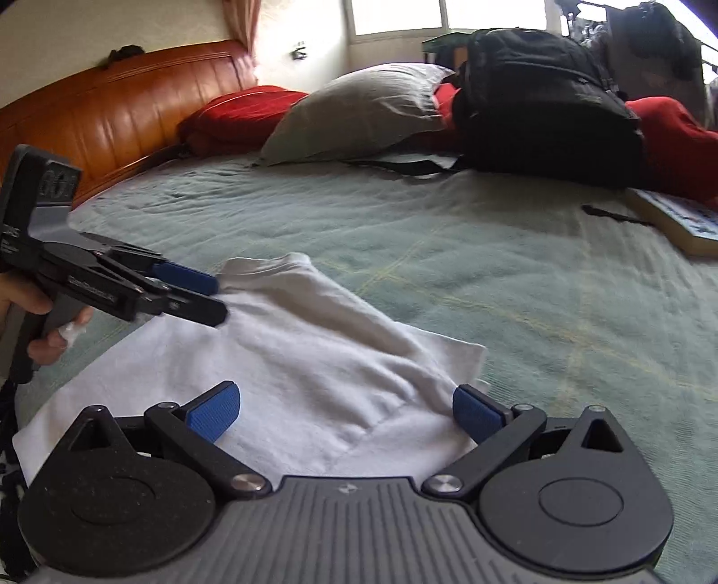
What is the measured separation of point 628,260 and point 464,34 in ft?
5.46

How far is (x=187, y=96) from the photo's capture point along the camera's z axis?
46.74 inches

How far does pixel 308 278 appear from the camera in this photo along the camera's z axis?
0.24 metres

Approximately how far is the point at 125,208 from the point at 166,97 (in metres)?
0.90

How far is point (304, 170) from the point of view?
0.63m

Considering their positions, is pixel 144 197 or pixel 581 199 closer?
pixel 581 199

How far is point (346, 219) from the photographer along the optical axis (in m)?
0.38

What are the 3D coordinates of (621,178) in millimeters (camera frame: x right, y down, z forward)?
(461, -219, 387)

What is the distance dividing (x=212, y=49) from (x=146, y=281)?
1.75 m

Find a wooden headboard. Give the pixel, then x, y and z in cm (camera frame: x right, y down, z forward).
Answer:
(112, 121), at (-95.2, -75.7, 94.5)

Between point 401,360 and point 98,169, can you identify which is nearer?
point 401,360

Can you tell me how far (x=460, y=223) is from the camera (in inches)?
13.40

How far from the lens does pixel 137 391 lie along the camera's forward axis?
6.99 inches

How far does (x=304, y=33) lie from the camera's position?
1.71m

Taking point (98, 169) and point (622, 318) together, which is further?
point (98, 169)

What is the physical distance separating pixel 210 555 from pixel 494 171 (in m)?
0.60

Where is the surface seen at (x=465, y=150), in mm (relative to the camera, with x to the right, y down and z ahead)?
(207, -279, 516)

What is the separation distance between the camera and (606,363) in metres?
0.17
